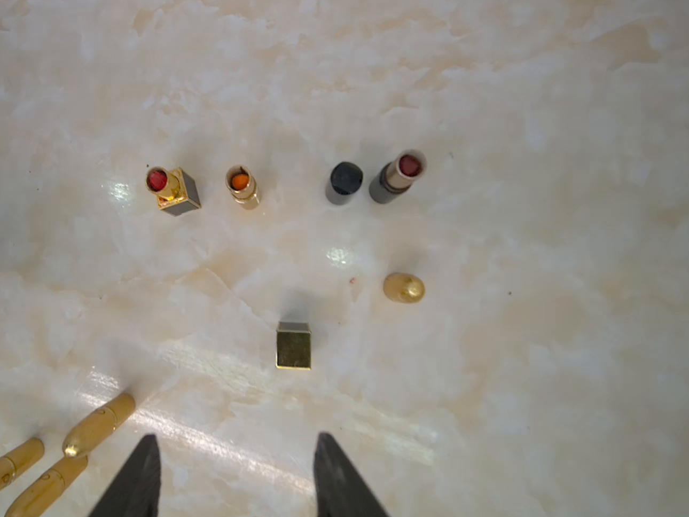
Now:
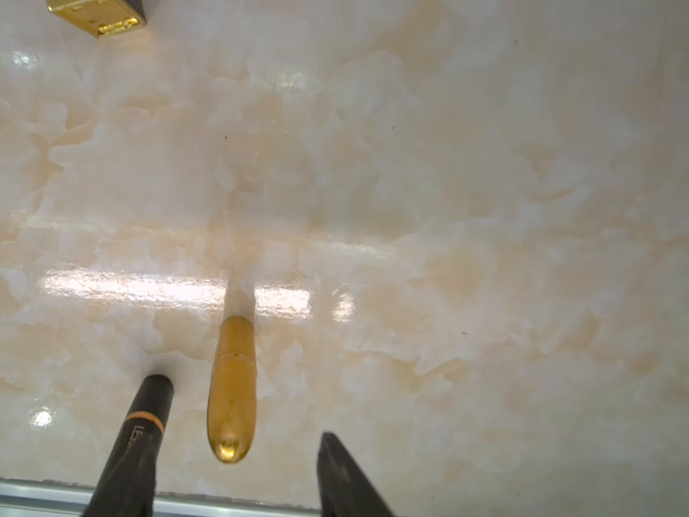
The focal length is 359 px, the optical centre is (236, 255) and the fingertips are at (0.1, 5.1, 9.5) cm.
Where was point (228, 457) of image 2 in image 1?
out of view
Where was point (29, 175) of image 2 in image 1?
[213, 413]
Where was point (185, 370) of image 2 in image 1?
out of view
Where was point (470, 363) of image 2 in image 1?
out of view
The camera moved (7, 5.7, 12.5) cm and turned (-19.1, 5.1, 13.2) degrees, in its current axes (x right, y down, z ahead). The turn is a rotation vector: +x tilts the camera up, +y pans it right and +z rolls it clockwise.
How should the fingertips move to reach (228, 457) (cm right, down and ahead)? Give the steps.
Same point in image 1: out of view, so can't triangulate
Estimated depth ≈ 11.6 cm
Right of the camera ≈ -0.3 cm
Down from the camera ≈ 6.1 cm
Offset = (right, down, depth) − fingertips = (-0.3, 6.1, 11.6) − (0.1, 5.1, 9.5) = (-0.4, 1.0, 2.1) cm
Would closing now pinch that exact spot? no
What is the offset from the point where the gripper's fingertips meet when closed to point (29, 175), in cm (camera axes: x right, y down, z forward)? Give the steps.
Same point in image 1: (213, 413)
Lens distortion: small
Corrected for the turn = (213, 413) rotated by (19.1, -5.1, -13.2) degrees = (205, 290)
Disparity in x = 205 − 29 = 176 px
Pixels from centre = 205 − 236 = -31 px
Depth = (focal length × move right − pixels from centre × move ahead) / disparity = (359 × 7 − (-31) × 12.5) / 176 = (2513 − (-387.5)) / 176 = 2900.5 / 176 = 16.5 cm
Right of the camera ≈ -9.5 cm
Down from the camera ≈ -3.4 cm
Offset = (right, down, depth) − fingertips = (-9.5, -3.4, 16.5) − (0.1, 5.1, 9.5) = (-9.6, -8.5, 7.0) cm
Would closing now pinch that exact spot? no
